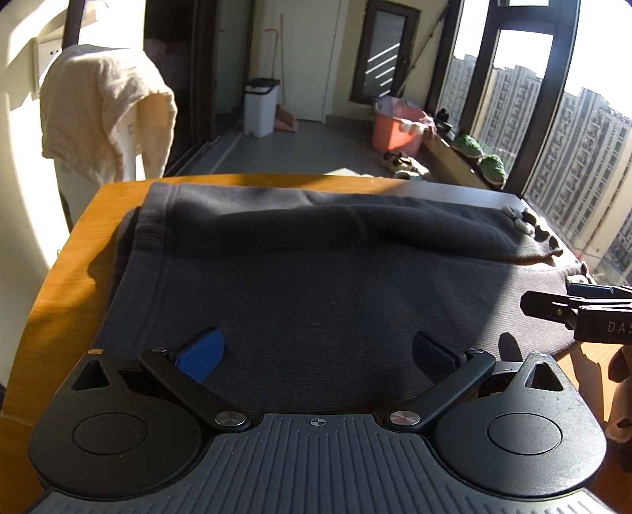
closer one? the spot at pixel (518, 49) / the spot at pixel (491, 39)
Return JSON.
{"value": "spot at pixel (518, 49)"}
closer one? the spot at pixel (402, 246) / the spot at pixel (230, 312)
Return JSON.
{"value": "spot at pixel (230, 312)"}
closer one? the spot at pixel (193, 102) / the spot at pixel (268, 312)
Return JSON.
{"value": "spot at pixel (268, 312)"}
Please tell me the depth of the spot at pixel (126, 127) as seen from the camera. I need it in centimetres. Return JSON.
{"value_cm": 29.4}
